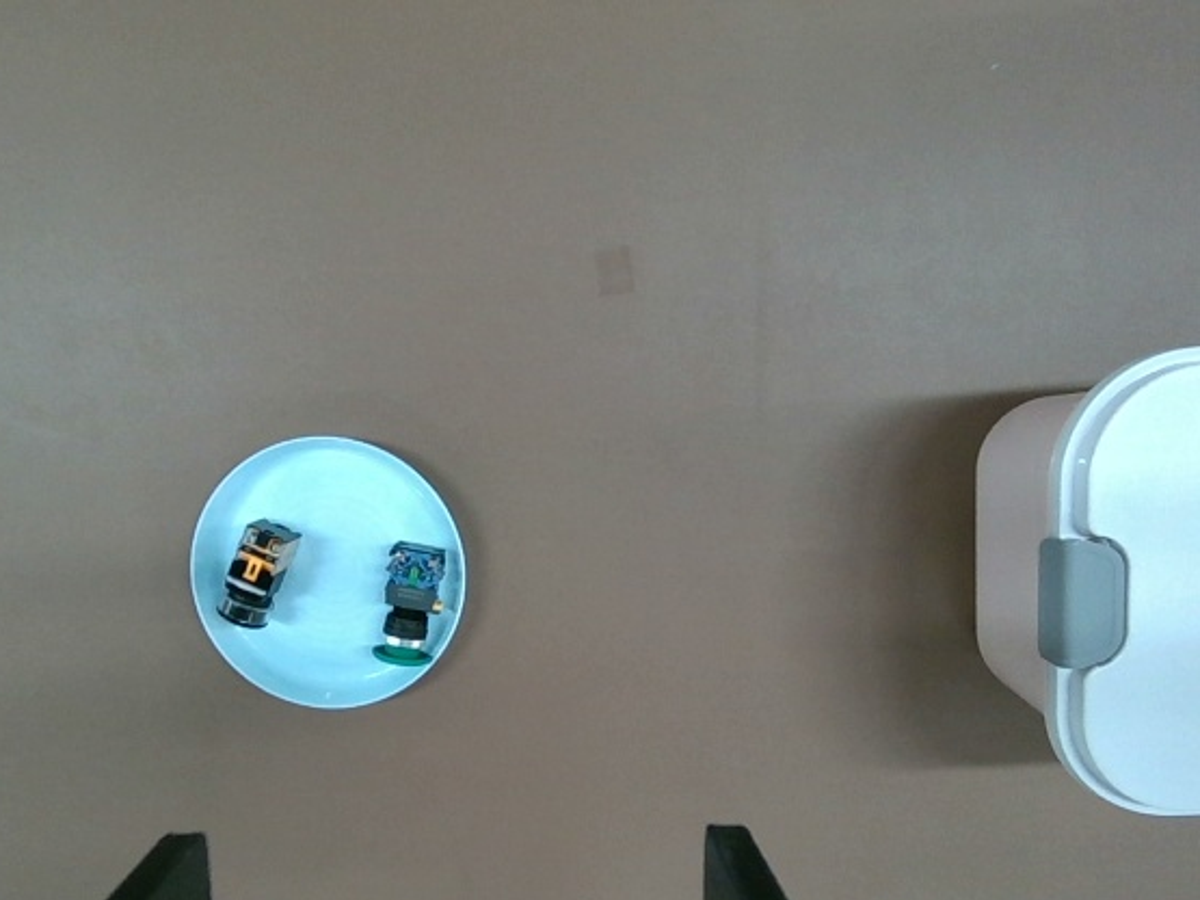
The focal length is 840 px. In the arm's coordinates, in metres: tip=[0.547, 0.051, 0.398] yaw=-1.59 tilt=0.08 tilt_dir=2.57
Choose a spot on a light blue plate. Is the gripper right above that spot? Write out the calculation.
Light blue plate: pixel (342, 492)
Where the gripper would land: (525, 525)
Offset right in the image ~ -0.124 m
Offset up in the image ~ 0.026 m
Image right, in the arm's axes = (cos(yaw), sin(yaw)) = (cos(-1.59), sin(-1.59)) = (-0.019, -1.000)
Image up, in the arm's axes = (-sin(yaw), cos(yaw)) = (1.000, -0.019)
Move = offset right * image right + offset up * image up = -0.124 * (-0.019, -1.000) + 0.026 * (1.000, -0.019) = (0.028, 0.124) m
Target = tip + move = (0.547, 0.051) + (0.028, 0.124) = (0.575, 0.175) m
Distance to move = sqrt(0.028**2 + 0.124**2) = 0.127 m
Lined up (within 0.02 m)? 0.127 >= 0.02, so no
